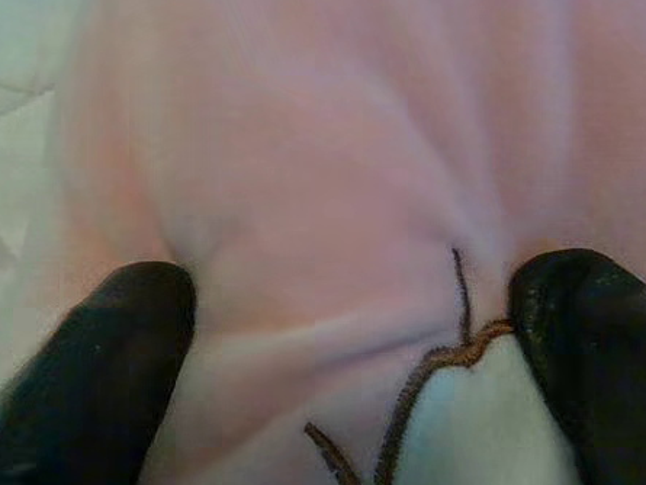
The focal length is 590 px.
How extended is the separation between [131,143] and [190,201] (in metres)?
0.018

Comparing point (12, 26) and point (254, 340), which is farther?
point (12, 26)

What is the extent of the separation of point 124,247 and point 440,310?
5.5 cm

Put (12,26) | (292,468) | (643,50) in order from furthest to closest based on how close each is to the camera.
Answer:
1. (12,26)
2. (643,50)
3. (292,468)

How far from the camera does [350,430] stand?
2.99 inches

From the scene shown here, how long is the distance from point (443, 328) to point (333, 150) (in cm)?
3.0

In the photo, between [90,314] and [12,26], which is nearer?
[90,314]

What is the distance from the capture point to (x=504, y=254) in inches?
3.62

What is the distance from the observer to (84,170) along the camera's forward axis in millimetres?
108

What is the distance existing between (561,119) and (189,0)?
6.2cm

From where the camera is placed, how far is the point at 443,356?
0.269 ft

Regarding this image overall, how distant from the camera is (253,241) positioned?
0.277 feet

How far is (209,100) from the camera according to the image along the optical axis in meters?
0.088

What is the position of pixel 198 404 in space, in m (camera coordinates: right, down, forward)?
(-0.017, 0.022, 0.078)

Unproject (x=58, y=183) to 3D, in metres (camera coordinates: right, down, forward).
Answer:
(-0.053, -0.012, 0.117)

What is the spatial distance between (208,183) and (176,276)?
15mm

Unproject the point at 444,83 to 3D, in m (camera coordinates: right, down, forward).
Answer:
(0.019, -0.024, 0.090)

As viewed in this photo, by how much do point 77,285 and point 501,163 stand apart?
0.079 m

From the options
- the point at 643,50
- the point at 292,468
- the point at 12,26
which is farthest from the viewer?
the point at 12,26

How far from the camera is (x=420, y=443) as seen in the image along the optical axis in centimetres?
7.6

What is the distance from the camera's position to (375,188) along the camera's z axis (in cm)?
8.5

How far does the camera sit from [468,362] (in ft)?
0.272

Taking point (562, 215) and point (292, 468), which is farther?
point (562, 215)
